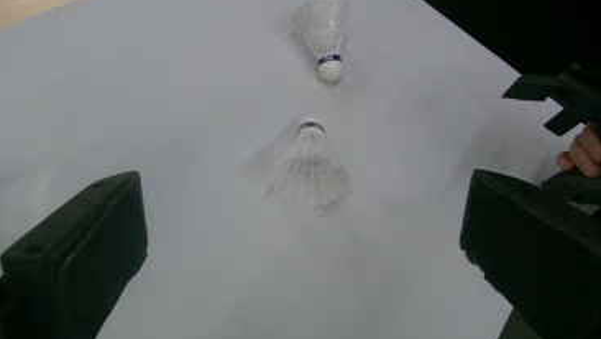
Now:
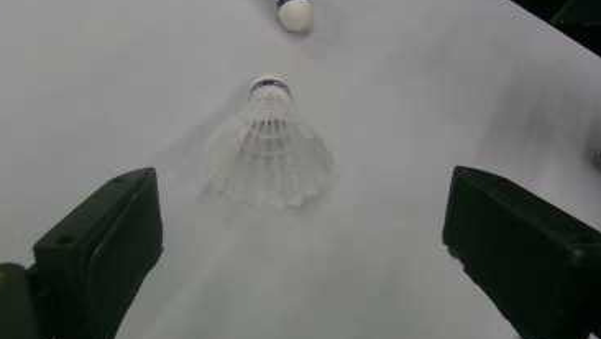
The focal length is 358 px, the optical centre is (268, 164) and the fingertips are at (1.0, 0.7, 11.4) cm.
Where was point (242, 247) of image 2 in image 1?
[288, 229]
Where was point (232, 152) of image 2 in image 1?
[285, 167]
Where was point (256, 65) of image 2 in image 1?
[301, 106]
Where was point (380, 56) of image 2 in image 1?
[389, 102]
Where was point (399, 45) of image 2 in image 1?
[404, 93]
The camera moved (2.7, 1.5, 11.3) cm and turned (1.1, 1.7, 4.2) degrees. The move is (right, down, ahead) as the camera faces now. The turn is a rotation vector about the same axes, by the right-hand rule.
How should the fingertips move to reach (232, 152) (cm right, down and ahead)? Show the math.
Match in image 1: (285, 167)
Lens distortion: small
Corrected for the turn = (285, 167) rotated by (-1.1, -1.7, -4.2) degrees = (275, 173)
Shift in x = 275 − 232 = 43 px
Pixels from centre = 275 − 268 = 7 px
Depth = (focal length × move right − pixels from centre × move ahead) ÷ shift = (358 × 2.7 − 7 × 11.3) ÷ 43 = (966.6 − 79.1) ÷ 43 = 887.5 ÷ 43 = 20.6 cm
Right of the camera = (x − centre x) × depth ÷ focal length = (232 − 268) × 20.6 ÷ 358 = -2.1 cm
Down from the camera = (y − centre y) × depth ÷ focal length = (152 − 164) × 20.6 ÷ 358 = -0.7 cm
Offset = (right, down, depth) − fingertips = (-2.1, -0.7, 20.6) − (1.0, 0.7, 11.4) = (-3.1, -1.4, 9.2) cm
Would the fingertips close on that exact spot? no
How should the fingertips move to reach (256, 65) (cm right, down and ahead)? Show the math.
Match in image 1: (301, 106)
Lens distortion: small
Corrected for the turn = (301, 106) rotated by (-1.1, -1.7, -4.2) degrees = (286, 111)
Shift in y = 111 − 65 = 46 px
Pixels from centre = 111 − 164 = -53 px
Depth = (focal length × move down − pixels from centre × move ahead) ÷ shift = (358 × 1.5 − (-53) × 11.3) ÷ 46 = (537 − (-598.9)) ÷ 46 = 1135.9 ÷ 46 = 24.7 cm
Right of the camera = (x − centre x) × depth ÷ focal length = (256 − 268) × 24.7 ÷ 358 = -0.8 cm
Down from the camera = (y − centre y) × depth ÷ focal length = (65 − 164) × 24.7 ÷ 358 = -6.8 cm
Offset = (right, down, depth) − fingertips = (-0.8, -6.8, 24.7) − (1.0, 0.7, 11.4) = (-1.8, -7.5, 13.3) cm
Would the fingertips close on that exact spot? no
